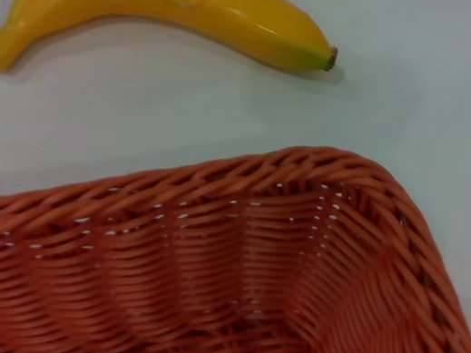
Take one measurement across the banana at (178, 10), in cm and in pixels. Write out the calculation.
True size ≈ 15.2 cm
Opposite edges: (10, 10), (300, 10)
Size in pixels = 300 - 10 = 290 px
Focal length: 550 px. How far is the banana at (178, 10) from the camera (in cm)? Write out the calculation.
Distance = focal length × true size / size in pixels = 550 × 15.2 / 290 = 28.8 cm
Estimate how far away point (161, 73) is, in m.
0.31
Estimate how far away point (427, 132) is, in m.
0.31
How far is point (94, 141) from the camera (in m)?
0.28
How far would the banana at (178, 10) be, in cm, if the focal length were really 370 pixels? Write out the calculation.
Distance = focal length × true size / size in pixels = 370 × 15.2 / 290 = 19.4 cm
